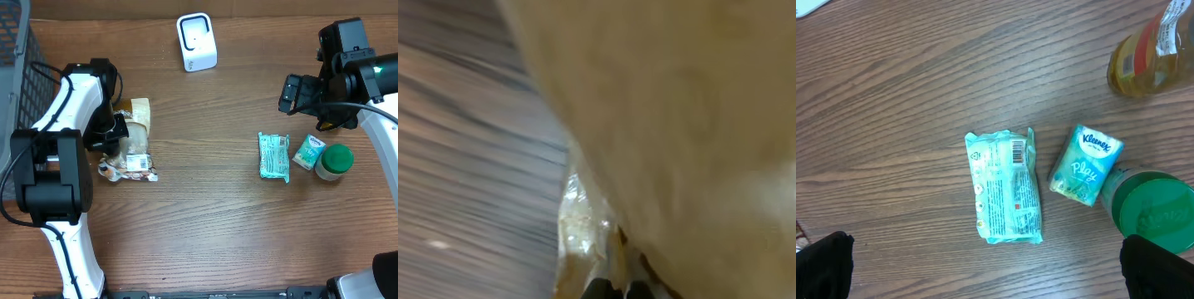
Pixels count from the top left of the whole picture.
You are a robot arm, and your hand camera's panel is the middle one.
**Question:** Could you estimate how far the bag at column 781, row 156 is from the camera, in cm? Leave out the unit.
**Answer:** 8.5

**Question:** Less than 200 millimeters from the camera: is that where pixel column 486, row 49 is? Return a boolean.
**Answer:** True

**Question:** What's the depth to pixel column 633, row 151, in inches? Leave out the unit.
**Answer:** 3.6

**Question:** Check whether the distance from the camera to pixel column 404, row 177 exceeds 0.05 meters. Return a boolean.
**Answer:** True

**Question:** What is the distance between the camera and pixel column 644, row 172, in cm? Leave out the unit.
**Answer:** 9.3

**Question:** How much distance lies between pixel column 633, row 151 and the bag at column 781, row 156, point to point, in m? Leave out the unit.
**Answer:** 0.032

